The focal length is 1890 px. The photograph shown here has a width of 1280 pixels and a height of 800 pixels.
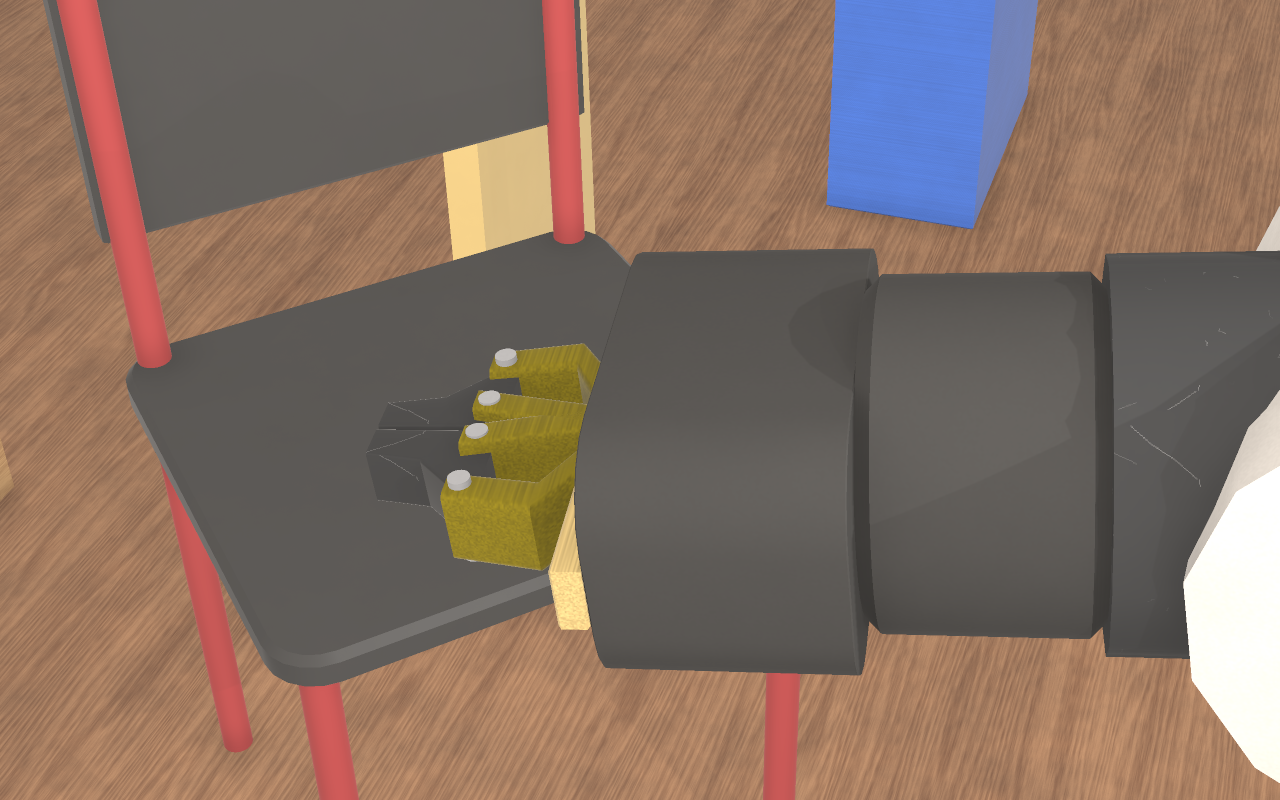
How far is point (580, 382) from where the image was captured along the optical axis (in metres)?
0.391

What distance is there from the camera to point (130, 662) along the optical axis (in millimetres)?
1927

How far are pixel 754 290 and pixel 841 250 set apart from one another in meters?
0.023

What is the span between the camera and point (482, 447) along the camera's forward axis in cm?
37.1

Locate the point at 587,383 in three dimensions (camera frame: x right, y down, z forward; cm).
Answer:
(-1.1, -0.3, 38.5)

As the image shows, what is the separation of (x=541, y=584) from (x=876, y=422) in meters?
1.018

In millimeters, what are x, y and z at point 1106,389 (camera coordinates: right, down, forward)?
(81, -2, 329)

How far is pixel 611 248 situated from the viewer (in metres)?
1.677

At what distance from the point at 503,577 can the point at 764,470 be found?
3.358ft

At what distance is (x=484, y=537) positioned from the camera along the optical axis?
1.186ft

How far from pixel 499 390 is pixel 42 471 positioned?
1.906 m

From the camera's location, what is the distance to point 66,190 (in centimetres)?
267.8

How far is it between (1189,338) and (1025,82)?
2544 mm

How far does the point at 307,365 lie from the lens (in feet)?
5.073

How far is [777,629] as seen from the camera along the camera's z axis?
0.339 m

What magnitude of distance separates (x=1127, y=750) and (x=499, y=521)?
1.558m

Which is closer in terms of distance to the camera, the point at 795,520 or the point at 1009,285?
the point at 795,520

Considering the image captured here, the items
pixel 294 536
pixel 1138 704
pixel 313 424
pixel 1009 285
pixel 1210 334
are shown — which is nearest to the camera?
pixel 1210 334

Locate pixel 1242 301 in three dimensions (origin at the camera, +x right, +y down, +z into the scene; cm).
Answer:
(10.5, -1.7, 32.9)

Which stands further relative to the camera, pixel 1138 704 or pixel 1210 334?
pixel 1138 704

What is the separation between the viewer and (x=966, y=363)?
0.334 metres

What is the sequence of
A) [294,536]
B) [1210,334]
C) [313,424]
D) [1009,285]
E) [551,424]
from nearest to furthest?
[1210,334] → [1009,285] → [551,424] → [294,536] → [313,424]

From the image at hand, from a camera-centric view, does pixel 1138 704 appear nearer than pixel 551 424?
No
